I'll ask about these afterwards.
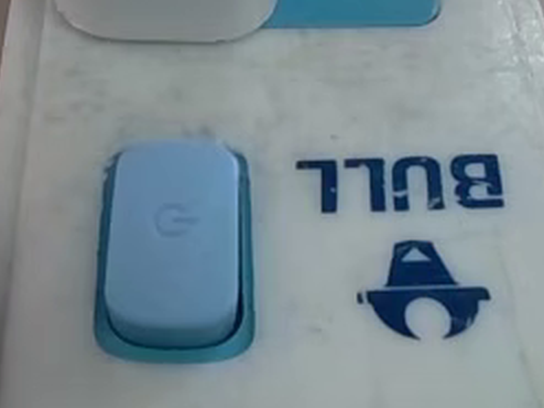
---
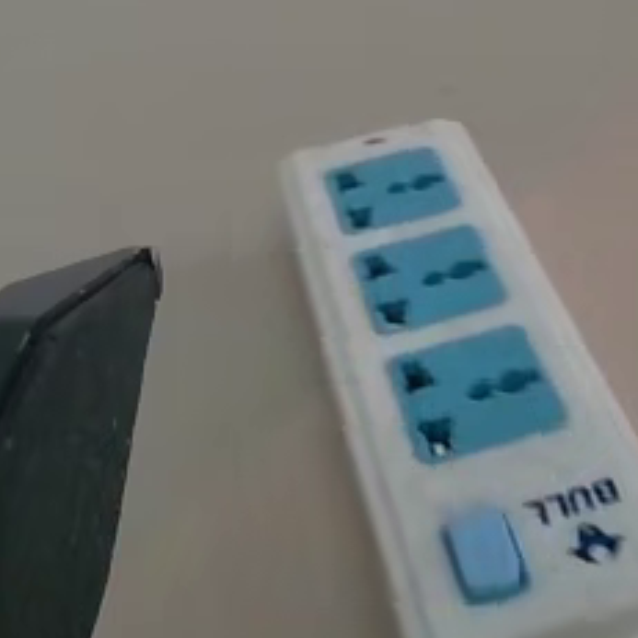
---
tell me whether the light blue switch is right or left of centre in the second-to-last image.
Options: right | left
left
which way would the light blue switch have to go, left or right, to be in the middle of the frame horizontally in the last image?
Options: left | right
left
